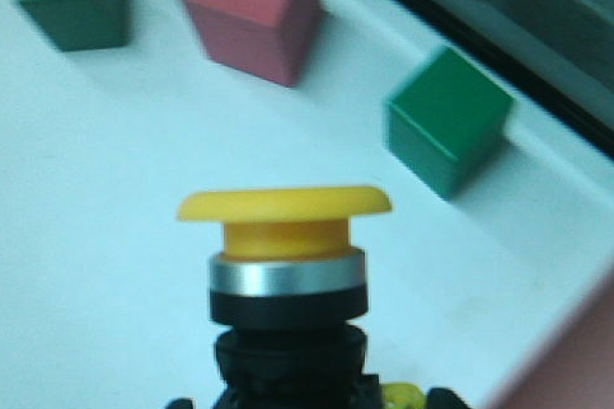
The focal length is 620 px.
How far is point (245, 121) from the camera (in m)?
0.364
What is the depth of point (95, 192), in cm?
36.2
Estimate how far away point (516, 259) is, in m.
0.323
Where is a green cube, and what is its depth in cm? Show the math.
Position in the image: (446, 114)
Edge pixels: (406, 163), (486, 77)
Span in the image = √((486 − 406)² + (163 − 77)²) = 117 px
True span ≈ 5.8 cm
Depth = focal length × true span / span in the image = 620 × 5.8 / 117 = 30.7 cm
